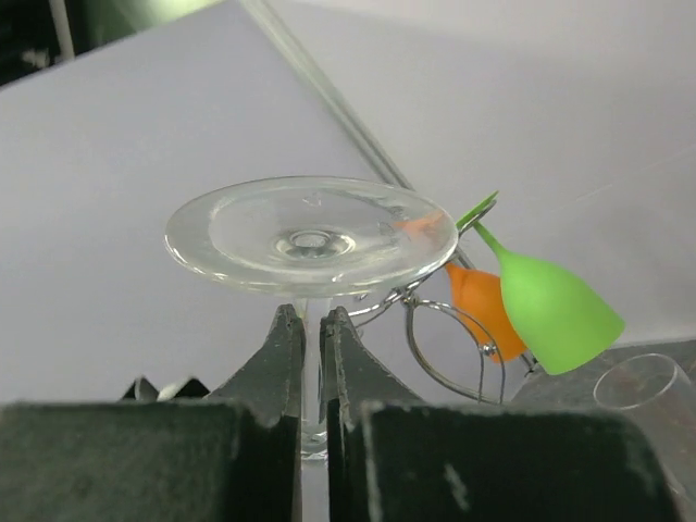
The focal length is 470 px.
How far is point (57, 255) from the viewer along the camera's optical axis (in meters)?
0.669

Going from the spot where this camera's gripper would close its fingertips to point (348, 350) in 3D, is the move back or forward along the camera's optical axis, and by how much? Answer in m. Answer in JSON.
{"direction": "back", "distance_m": 0.045}

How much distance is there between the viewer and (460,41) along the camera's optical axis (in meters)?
0.689

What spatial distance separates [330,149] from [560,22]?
0.445 meters

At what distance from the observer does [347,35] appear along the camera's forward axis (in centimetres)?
83.0

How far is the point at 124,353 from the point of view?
676 millimetres

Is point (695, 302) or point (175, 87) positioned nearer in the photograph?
point (695, 302)

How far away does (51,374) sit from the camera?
0.629 metres

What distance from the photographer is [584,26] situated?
56.5cm

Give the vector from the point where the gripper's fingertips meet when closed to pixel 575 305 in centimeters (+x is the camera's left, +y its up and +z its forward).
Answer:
(-21.0, -2.2, 27.4)

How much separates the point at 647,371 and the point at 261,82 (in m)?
0.791

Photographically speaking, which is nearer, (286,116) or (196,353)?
(196,353)

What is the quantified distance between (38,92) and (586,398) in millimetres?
959

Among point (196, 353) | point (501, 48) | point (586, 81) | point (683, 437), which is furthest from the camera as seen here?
point (196, 353)

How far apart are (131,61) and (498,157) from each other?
641 mm

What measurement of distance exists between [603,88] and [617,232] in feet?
0.680

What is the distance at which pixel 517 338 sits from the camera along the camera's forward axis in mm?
522

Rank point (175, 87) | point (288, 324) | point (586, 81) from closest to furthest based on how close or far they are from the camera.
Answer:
point (288, 324), point (586, 81), point (175, 87)

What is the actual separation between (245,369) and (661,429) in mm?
299

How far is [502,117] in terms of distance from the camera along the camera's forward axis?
0.711 meters

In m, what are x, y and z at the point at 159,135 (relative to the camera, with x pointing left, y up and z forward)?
(0.321, 0.213, 0.779)

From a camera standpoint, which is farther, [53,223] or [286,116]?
[286,116]

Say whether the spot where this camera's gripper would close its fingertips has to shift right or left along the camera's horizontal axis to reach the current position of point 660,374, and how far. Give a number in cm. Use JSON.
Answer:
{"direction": "right", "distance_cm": 20.8}

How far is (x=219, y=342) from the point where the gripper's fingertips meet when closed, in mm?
628

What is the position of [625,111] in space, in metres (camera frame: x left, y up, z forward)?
(-0.337, 0.182, 0.587)

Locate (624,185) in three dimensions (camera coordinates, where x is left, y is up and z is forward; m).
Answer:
(-0.365, 0.100, 0.640)

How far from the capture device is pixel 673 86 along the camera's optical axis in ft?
1.768
